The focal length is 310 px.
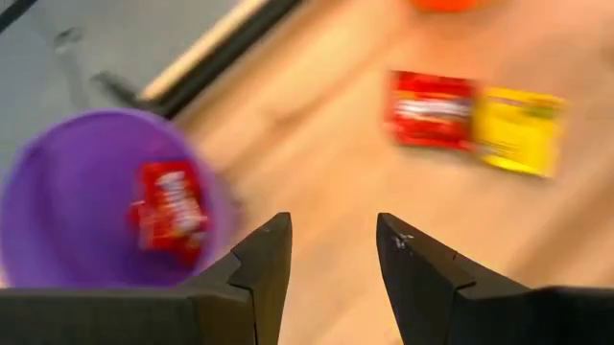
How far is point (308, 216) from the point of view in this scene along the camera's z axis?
297 mm

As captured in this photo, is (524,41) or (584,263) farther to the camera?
(524,41)

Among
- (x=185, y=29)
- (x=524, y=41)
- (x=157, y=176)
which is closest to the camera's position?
(x=157, y=176)

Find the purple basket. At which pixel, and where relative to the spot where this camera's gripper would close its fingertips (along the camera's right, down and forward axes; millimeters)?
(87, 193), offset (-196, -4, 149)

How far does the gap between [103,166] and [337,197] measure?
206 mm

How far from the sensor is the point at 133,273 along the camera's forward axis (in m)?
0.266

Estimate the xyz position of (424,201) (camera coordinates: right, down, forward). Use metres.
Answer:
(0.108, 0.025, 0.291)

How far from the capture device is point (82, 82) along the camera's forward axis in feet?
4.152

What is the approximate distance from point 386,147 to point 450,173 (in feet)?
0.213

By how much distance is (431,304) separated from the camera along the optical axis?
0.226ft

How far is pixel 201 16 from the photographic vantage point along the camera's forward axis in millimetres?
1256

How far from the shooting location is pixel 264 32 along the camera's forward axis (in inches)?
12.44

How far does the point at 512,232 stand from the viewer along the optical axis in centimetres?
28.2

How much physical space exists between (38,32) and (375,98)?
5.444 ft

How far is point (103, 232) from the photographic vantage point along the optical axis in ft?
0.874

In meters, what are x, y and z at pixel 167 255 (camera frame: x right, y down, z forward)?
(-0.130, 0.074, 0.284)

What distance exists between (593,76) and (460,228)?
192 mm
